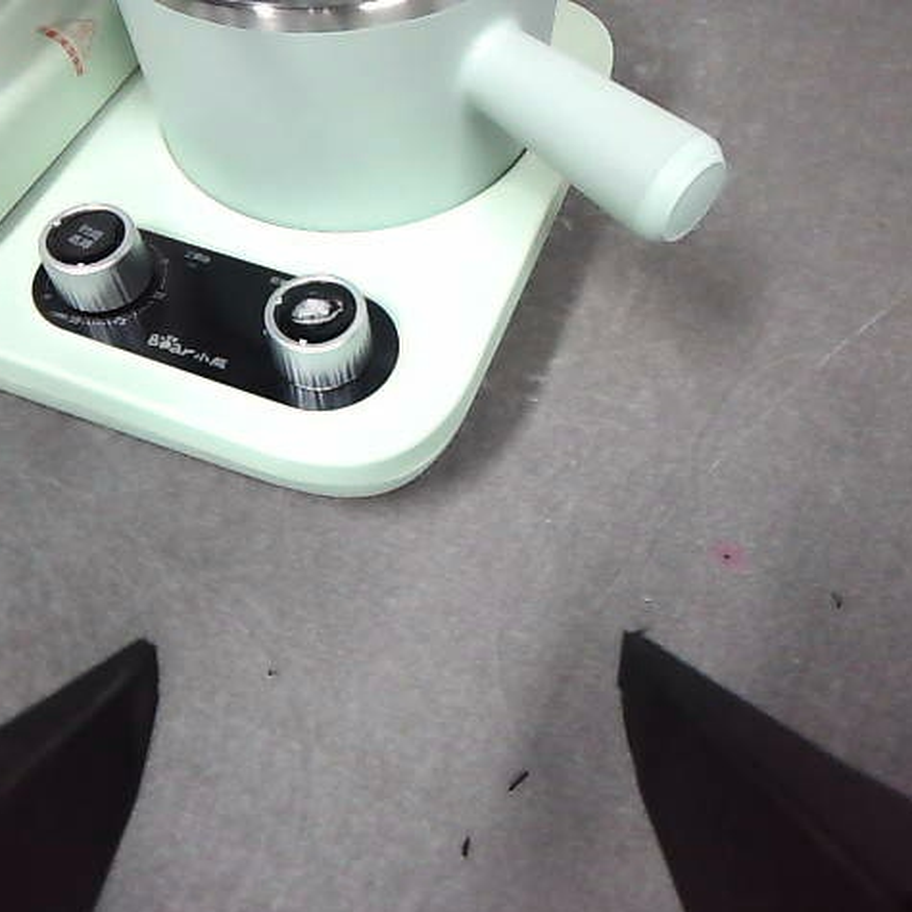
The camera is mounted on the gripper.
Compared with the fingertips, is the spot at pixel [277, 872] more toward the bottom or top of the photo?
bottom

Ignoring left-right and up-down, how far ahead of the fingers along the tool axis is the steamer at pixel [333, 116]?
0.19 m

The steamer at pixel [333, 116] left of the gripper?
yes

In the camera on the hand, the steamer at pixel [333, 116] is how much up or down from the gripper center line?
0.07 m up

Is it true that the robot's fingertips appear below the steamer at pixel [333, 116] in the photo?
yes

